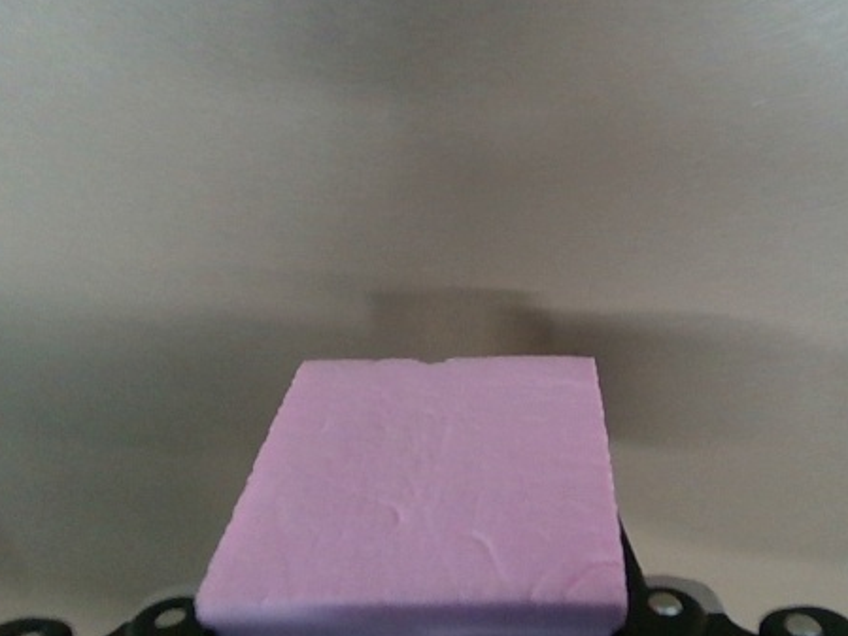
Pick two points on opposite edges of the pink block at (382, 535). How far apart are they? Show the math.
Real size ≈ 6.2 cm
Opposite edges: (223, 535), (618, 535)
Apparent size = 618 − 223 = 395 px
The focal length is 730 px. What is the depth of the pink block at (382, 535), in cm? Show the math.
Depth = focal length × real size / apparent size = 730 × 6.2 / 395 = 11.5 cm
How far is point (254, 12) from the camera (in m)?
0.18
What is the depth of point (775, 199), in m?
0.17
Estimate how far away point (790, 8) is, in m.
0.15
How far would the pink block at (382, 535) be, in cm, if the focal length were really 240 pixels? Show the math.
Depth = focal length × real size / apparent size = 240 × 6.2 / 395 = 3.8 cm
